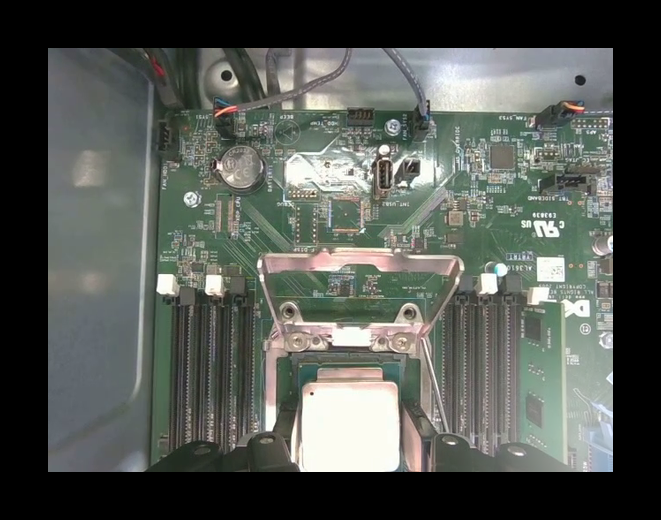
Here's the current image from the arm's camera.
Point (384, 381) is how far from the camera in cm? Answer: 14.8 cm
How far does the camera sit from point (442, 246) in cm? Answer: 16.3 cm
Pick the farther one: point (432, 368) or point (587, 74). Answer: Point (587, 74)
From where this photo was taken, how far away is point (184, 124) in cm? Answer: 16.6 cm
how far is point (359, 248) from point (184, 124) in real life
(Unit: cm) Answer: 10.3 cm
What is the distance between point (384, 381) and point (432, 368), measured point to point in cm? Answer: 2.2 cm
